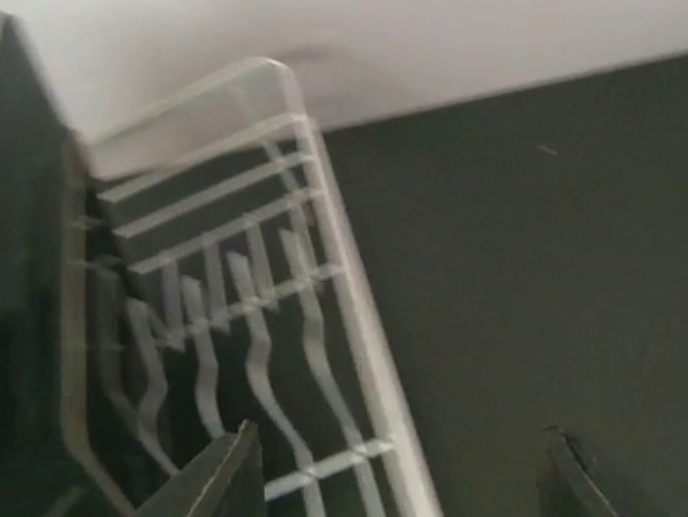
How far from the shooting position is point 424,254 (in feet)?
1.33

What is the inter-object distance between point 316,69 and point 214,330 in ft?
0.58

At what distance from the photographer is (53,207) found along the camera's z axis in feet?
0.83

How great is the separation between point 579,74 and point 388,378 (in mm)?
232

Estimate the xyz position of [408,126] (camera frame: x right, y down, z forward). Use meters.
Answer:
(0.044, -0.090, 0.462)

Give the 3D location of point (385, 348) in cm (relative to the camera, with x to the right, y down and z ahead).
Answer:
(2.3, 4.9, 38.3)

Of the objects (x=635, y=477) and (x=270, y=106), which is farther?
(x=270, y=106)

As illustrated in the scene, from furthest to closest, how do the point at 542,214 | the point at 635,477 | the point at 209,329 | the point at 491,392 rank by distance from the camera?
1. the point at 209,329
2. the point at 542,214
3. the point at 491,392
4. the point at 635,477

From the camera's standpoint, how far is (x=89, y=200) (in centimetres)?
29.4

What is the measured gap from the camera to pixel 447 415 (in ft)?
1.16

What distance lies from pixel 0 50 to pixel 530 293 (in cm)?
27.4

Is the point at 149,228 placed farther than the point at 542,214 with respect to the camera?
Yes

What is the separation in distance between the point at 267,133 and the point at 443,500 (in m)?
0.28

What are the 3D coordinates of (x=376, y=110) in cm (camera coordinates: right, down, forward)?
(2.3, -10.2, 47.3)

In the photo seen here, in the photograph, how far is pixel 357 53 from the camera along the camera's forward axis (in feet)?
1.42

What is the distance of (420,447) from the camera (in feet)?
1.15

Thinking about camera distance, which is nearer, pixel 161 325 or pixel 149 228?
pixel 161 325

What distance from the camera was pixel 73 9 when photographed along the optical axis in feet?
1.37

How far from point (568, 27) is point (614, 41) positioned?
0.108 ft

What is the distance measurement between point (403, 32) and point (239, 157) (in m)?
0.15

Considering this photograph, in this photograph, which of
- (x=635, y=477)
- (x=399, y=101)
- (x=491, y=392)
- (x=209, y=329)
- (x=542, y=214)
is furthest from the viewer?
(x=399, y=101)

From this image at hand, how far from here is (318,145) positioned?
478mm

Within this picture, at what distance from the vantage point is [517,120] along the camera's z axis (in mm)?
432
